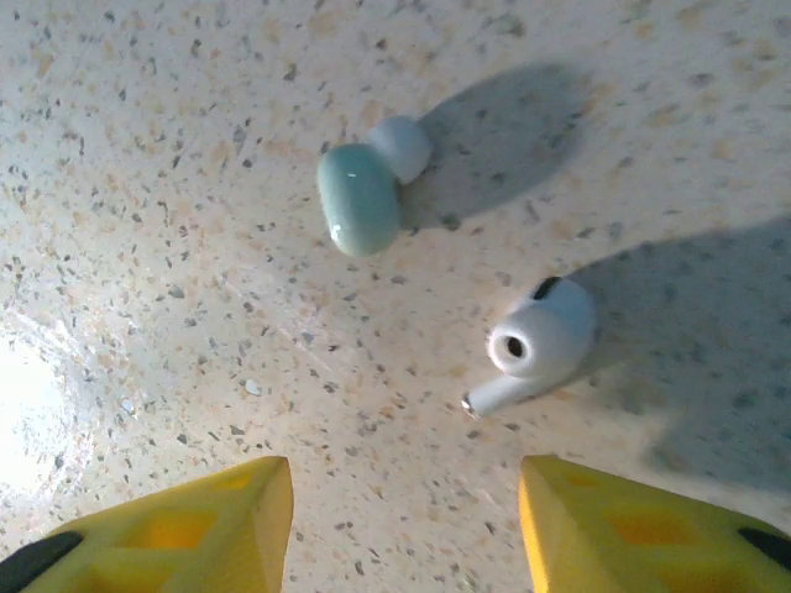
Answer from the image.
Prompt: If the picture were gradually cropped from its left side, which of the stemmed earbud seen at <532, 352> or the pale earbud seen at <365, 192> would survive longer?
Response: the stemmed earbud

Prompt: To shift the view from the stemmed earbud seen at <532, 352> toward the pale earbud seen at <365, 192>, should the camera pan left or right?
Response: left

